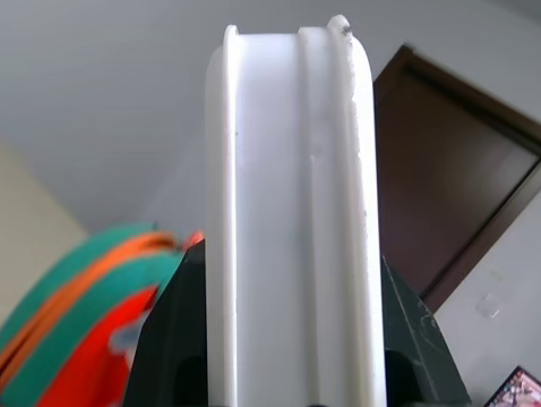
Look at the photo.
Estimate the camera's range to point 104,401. 323 mm
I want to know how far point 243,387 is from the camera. 70 mm
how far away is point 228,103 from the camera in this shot 77 mm
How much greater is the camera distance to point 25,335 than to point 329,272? 219 mm
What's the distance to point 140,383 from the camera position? 72 mm
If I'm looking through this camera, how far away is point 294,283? 73 mm
